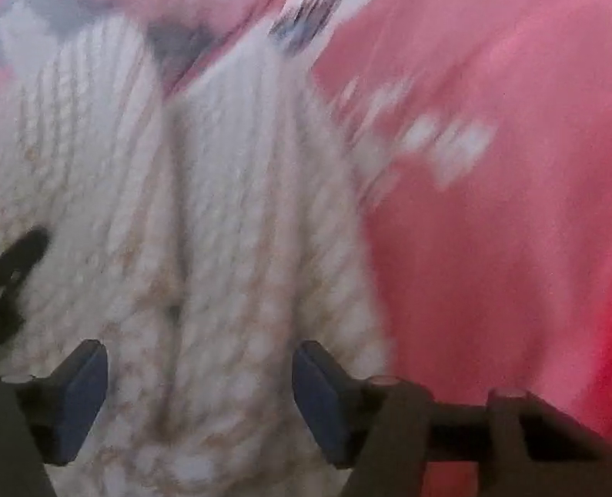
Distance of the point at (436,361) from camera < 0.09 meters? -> nope
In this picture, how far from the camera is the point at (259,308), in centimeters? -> Looks like 18.6 centimeters.
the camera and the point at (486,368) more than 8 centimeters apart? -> yep
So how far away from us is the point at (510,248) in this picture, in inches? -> About 7.0 inches from the camera.
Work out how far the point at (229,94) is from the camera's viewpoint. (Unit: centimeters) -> 28.3 centimeters, roughly.
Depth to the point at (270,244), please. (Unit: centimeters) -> I'd estimate 20.3 centimeters.
